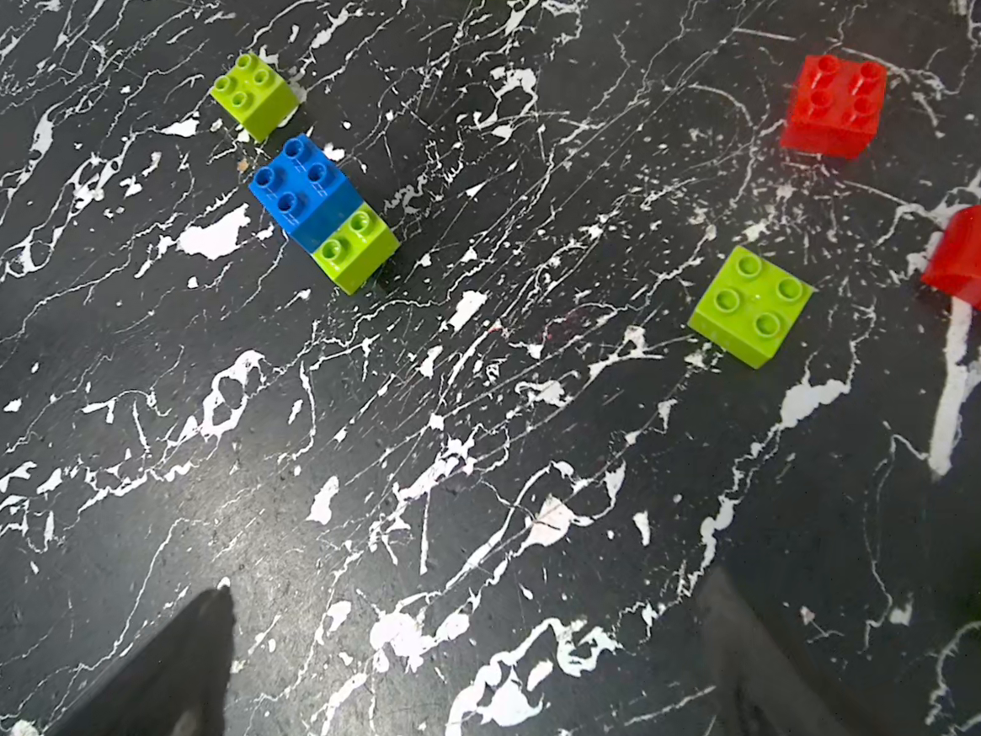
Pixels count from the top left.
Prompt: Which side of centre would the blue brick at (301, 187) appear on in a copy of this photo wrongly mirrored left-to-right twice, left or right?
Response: Left

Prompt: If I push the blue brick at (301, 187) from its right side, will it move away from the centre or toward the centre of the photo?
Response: Away from the centre

